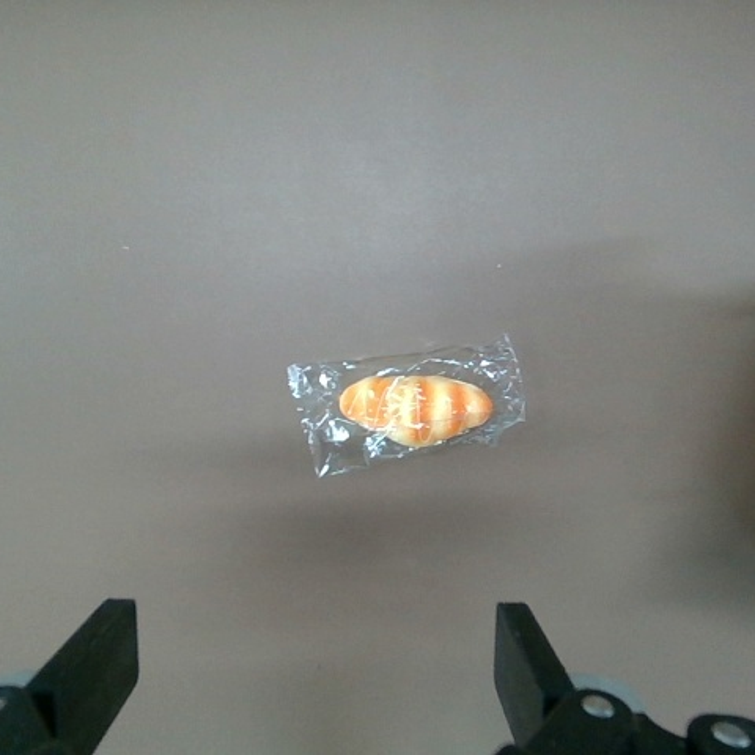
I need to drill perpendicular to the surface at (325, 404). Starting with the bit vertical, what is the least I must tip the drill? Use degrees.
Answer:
7 degrees
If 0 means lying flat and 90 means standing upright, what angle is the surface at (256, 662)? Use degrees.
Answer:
0 degrees
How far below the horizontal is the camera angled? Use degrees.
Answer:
84 degrees
